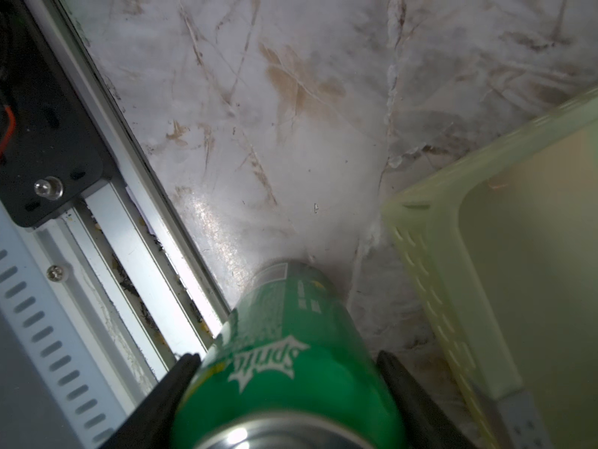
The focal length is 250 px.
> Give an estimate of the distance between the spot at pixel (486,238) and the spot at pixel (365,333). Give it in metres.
0.093
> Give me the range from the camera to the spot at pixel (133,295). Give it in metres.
0.172
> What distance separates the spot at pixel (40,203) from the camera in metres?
0.150
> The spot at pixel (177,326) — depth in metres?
0.166
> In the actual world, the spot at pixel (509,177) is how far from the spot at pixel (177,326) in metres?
0.228
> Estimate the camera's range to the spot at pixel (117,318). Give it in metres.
0.165
